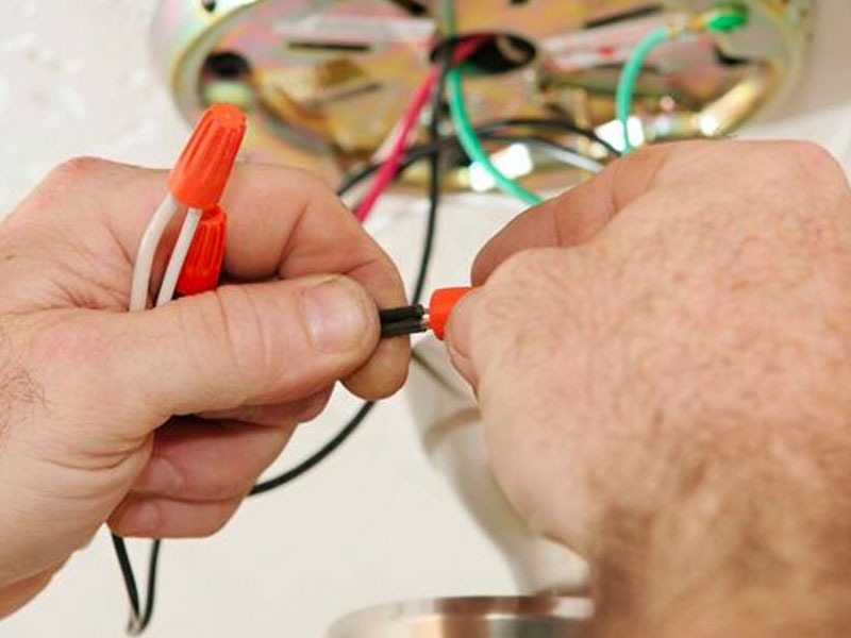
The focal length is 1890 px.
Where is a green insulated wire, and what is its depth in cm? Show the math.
Position in the image: (633, 78)
Endpoints: (623, 151), (654, 29)
Size in pixels = sqrt((654 - 623)**2 + (151 - 29)**2) = 126 px
Real size ~ 3.4 cm
Distance = focal length * real size / size in pixels = 1890 * 3.4 / 126 = 51.0 cm
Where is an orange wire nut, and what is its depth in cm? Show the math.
Position in the image: (209, 157)
Endpoints: (186, 205), (232, 106)
Size in pixels = sqrt((232 - 186)**2 + (205 - 106)**2) = 109 px
Real size ~ 2.4 cm
Distance = focal length * real size / size in pixels = 1890 * 2.4 / 109 = 41.6 cm
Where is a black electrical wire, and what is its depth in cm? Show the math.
Position in the image: (415, 295)
Endpoints: (271, 489), (450, 52)
Size in pixels = sqrt((450 - 271)**2 + (489 - 52)**2) = 472 px
Real size ~ 13.1 cm
Distance = focal length * real size / size in pixels = 1890 * 13.1 / 472 = 52.5 cm
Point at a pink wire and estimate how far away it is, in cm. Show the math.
Position in the image: (407, 128)
Endpoints: (356, 217), (471, 38)
Size in pixels = sqrt((471 - 356)**2 + (217 - 38)**2) = 213 px
Real size ~ 6.0 cm
Distance = focal length * real size / size in pixels = 1890 * 6.0 / 213 = 53.2 cm
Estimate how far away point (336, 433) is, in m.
0.54
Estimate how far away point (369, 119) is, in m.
0.54
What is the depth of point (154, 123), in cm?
54.0
